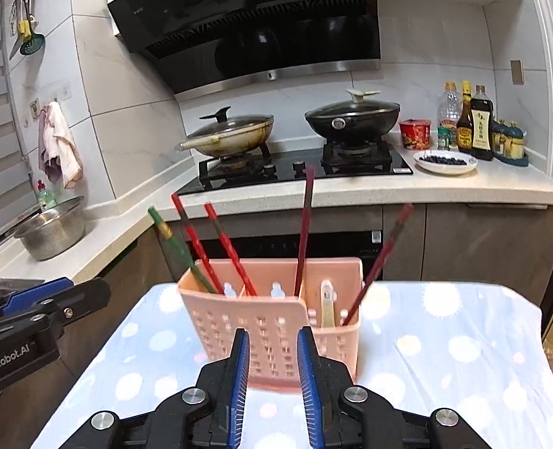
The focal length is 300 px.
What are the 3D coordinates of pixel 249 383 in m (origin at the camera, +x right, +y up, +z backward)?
(-0.033, -0.192, -0.329)

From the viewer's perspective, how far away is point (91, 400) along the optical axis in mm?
318

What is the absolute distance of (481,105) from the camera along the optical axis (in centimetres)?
79.1

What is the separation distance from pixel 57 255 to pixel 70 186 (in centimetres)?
27.2

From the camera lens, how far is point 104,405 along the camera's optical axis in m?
0.310

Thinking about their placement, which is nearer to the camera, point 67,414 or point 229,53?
point 67,414

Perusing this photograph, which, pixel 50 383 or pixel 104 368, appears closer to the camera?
pixel 104 368

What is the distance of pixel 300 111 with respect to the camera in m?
1.235

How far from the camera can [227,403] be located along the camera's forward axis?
73mm

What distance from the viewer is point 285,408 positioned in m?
0.294

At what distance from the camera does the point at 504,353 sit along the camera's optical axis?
28.8 centimetres

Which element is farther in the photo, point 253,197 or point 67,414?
point 253,197

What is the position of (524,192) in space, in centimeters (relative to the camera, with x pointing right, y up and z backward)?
(66.5, 11.5, -60.6)

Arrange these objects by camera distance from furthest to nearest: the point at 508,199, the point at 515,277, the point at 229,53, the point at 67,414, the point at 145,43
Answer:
the point at 229,53 → the point at 145,43 → the point at 515,277 → the point at 508,199 → the point at 67,414

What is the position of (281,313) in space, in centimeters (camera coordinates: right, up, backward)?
(0.5, -8.1, -26.5)

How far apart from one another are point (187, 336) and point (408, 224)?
1.996ft

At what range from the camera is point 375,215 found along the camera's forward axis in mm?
758

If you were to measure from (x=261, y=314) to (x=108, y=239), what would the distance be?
0.653 meters

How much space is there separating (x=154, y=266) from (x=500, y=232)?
105.2 centimetres

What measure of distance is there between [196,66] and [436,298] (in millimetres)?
1193

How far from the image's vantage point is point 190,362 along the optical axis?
377 mm

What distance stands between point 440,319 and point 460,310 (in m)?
0.041

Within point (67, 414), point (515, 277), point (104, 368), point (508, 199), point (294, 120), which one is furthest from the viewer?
point (294, 120)
